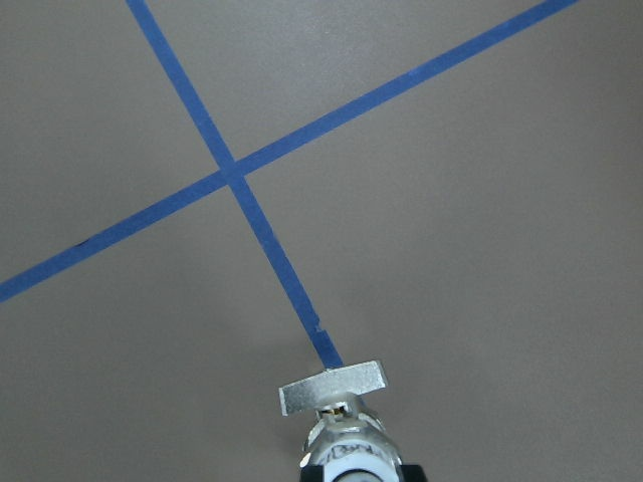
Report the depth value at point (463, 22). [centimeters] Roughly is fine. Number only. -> 29
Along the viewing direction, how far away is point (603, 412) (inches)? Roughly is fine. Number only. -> 10
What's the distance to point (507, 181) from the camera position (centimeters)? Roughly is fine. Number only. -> 27
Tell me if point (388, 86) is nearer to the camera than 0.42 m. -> yes
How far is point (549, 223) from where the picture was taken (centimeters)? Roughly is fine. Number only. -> 27
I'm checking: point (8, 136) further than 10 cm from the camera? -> yes
